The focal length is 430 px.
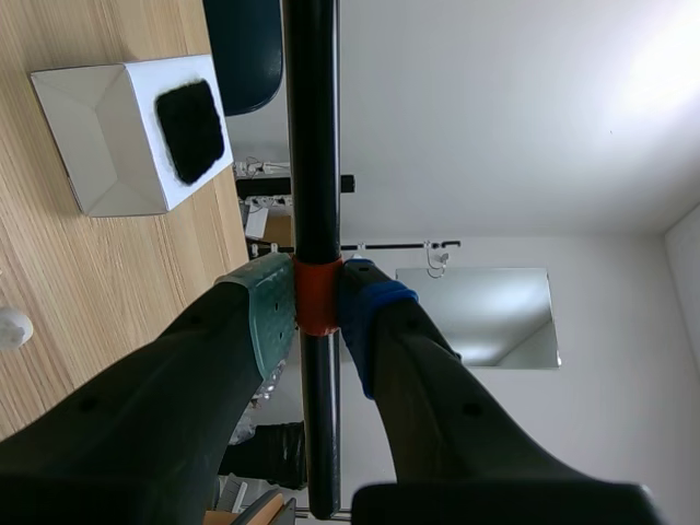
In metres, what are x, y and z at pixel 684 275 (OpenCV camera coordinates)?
(1.862, 0.087, 2.404)

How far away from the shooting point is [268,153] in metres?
2.060

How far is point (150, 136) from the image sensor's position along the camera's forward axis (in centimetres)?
32.4

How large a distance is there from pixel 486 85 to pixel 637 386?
1.868 meters

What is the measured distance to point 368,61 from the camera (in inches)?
62.06

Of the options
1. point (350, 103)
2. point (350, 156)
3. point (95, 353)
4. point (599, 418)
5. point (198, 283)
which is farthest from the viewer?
point (599, 418)

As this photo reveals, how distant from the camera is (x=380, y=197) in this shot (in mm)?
2363

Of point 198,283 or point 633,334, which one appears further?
point 633,334

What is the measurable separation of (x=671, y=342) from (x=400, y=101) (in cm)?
206.7

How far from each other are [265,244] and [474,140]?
107.0cm

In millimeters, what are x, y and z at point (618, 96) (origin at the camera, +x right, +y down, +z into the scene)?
(1023, -638, 1654)

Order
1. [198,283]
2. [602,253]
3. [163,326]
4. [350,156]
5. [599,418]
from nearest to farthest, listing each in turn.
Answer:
[163,326] < [198,283] < [350,156] < [599,418] < [602,253]

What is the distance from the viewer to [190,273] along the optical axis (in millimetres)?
541

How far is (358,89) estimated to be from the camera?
5.564 ft

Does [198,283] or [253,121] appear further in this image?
[253,121]

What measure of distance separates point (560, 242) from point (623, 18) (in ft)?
5.004

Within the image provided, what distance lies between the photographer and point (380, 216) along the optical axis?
2544 millimetres

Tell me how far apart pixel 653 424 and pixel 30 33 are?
2.884 meters

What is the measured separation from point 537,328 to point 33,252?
102.75 inches

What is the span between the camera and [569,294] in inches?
100.85

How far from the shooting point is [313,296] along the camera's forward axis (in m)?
0.124

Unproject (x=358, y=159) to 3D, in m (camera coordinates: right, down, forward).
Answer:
(0.006, -0.490, 2.085)

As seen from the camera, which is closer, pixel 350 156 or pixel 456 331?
pixel 350 156
